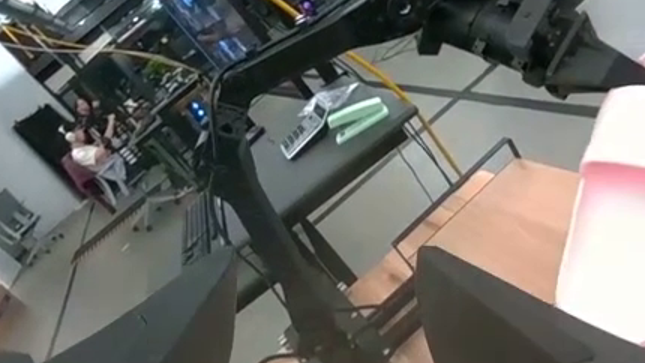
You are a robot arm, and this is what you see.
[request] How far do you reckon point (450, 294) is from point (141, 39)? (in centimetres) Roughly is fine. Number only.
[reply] 538
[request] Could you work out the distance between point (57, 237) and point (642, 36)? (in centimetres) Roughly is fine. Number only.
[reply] 653
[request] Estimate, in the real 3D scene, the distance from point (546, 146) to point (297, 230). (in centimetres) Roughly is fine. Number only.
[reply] 175
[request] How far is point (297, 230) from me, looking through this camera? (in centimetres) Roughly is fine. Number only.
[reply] 104
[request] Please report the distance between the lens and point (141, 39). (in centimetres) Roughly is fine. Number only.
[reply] 489
